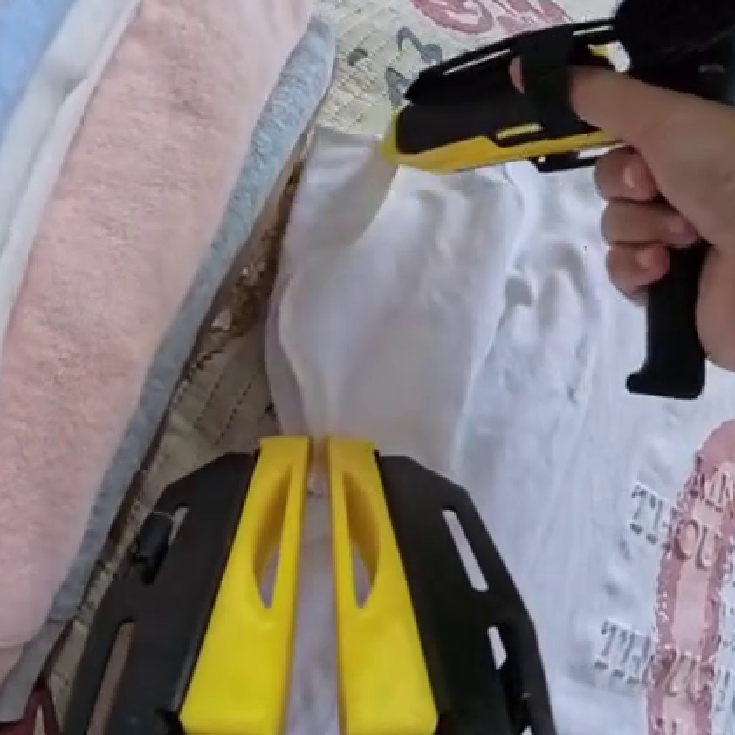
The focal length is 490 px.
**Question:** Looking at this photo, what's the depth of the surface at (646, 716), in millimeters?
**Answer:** 210 mm.

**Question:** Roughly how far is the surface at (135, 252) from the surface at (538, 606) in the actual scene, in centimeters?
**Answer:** 23.5 cm.

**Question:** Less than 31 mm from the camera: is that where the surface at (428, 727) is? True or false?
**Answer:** False.

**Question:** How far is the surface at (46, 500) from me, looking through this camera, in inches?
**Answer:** 4.8 in.

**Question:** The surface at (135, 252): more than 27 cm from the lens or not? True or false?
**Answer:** False.

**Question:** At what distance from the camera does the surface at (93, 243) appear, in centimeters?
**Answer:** 12.3 cm.

